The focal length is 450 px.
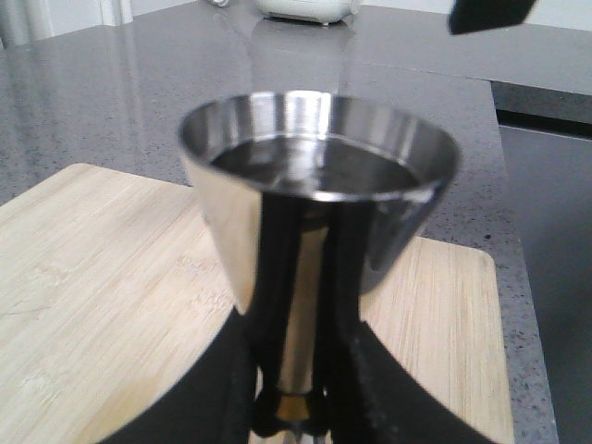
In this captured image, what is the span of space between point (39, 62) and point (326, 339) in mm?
622

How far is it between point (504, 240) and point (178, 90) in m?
0.381

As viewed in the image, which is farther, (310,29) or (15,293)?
(310,29)

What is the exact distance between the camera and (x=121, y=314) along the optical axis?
0.673 ft

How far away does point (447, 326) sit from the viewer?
21.0cm

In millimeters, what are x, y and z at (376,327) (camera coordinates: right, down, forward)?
(36, 56, 207)

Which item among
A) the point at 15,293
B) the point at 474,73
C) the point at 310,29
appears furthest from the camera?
the point at 310,29

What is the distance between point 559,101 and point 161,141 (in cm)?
51.2

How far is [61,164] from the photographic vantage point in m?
0.357

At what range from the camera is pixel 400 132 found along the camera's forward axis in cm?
10.6

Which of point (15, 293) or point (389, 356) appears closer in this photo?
point (389, 356)

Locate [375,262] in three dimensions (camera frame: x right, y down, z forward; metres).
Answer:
(0.013, 0.010, 0.075)

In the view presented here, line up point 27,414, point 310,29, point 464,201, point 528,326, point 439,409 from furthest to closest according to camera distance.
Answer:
point 310,29, point 464,201, point 528,326, point 27,414, point 439,409

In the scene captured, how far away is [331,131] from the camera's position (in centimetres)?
11.2

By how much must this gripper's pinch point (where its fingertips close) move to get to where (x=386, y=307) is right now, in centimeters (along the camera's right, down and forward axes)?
(4.3, 1.7, 10.2)

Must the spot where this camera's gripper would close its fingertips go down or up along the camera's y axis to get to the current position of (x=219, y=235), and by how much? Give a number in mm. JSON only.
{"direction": "up", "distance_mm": 27}

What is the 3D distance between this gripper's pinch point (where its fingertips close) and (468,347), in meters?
0.117

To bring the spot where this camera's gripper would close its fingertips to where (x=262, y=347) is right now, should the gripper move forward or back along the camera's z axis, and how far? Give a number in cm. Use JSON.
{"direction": "back", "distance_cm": 3.1}

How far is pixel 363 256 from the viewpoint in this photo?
0.235 ft

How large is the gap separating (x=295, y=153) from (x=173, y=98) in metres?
0.423

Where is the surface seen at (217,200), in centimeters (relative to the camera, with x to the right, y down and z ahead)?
(-1.3, 0.0, 7.3)

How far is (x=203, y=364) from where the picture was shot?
0.079 metres

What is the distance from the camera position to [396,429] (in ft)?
0.210

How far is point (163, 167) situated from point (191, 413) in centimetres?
31.4

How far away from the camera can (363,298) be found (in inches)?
3.20

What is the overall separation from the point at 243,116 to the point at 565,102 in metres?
0.626
